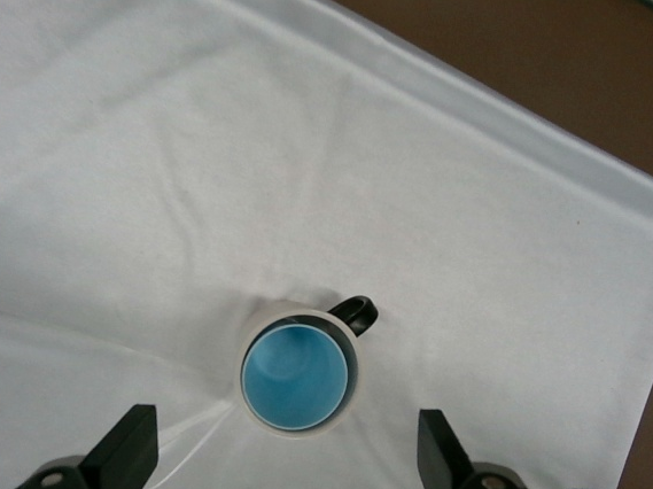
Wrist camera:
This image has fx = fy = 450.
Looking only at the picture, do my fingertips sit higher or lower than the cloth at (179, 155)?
Lower.
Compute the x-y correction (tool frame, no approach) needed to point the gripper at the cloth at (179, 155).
Left 10.3cm; up 13.1cm.
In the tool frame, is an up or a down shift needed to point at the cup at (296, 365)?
Down.
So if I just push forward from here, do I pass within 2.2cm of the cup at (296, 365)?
No.
